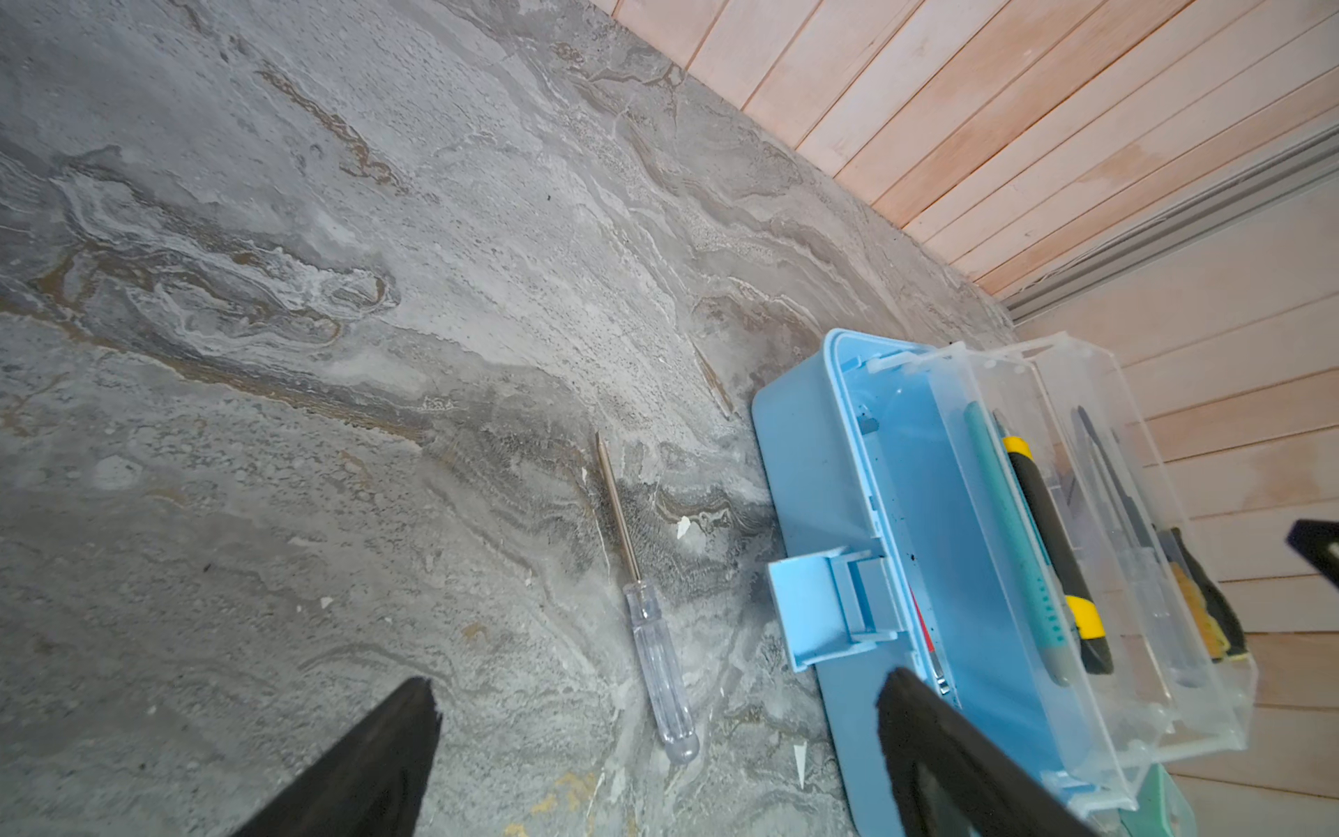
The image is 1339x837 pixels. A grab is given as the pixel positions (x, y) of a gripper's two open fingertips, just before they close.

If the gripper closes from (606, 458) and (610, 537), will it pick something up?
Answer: No

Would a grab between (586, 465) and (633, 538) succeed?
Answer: No

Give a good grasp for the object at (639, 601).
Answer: [[598, 554], [642, 534]]

